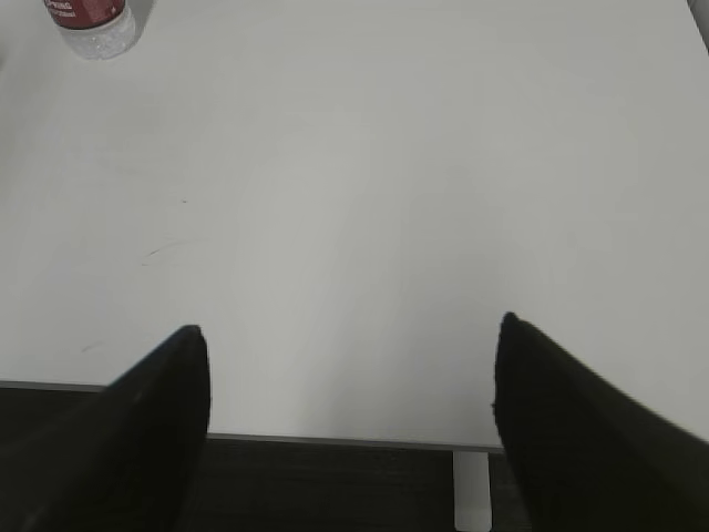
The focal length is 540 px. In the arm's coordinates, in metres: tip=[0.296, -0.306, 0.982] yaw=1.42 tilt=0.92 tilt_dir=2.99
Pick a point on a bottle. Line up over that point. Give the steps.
Bottle: pixel (96, 28)
Spot straight below the gripper: (345, 467)
Offset right in the image ~ -0.201 m
Offset up in the image ~ 0.339 m
Image right, in the arm's axes = (cos(yaw), sin(yaw)) = (cos(1.42), sin(1.42)) = (0.150, 0.989)
Image up, in the arm's axes = (-sin(yaw), cos(yaw)) = (-0.989, 0.150)
Move = offset right * image right + offset up * image up = -0.201 * (0.150, 0.989) + 0.339 * (-0.989, 0.150) = (-0.365, -0.148) m
Target = tip + move = (0.296, -0.306) + (-0.365, -0.148) = (-0.069, -0.454) m
Length of the move = sqrt((-0.365)**2 + (-0.148)**2) = 0.394 m
Already lined up (within 0.02 m)? 0.394 >= 0.02, so no
